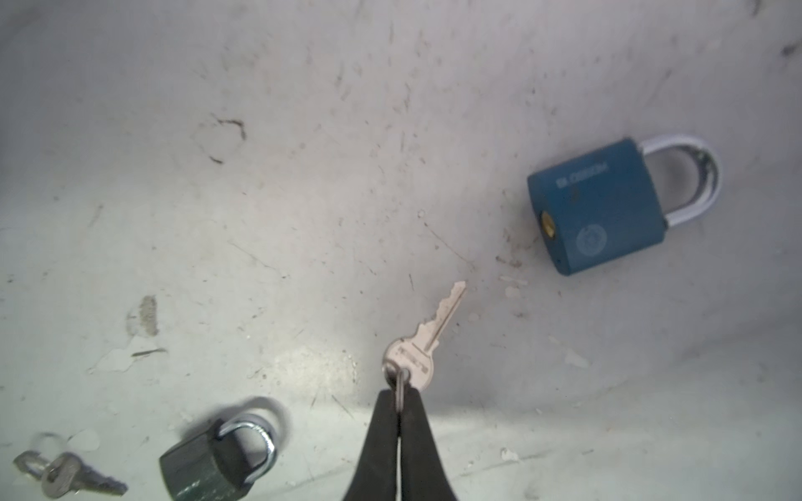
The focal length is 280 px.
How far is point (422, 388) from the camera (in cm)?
11.5
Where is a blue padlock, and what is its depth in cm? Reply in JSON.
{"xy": [600, 214], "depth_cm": 9.8}
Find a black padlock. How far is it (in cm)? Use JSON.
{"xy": [207, 472], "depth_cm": 11.8}
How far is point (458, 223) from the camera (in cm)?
11.6
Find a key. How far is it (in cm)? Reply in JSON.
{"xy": [68, 475], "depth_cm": 13.8}
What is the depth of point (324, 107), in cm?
12.0
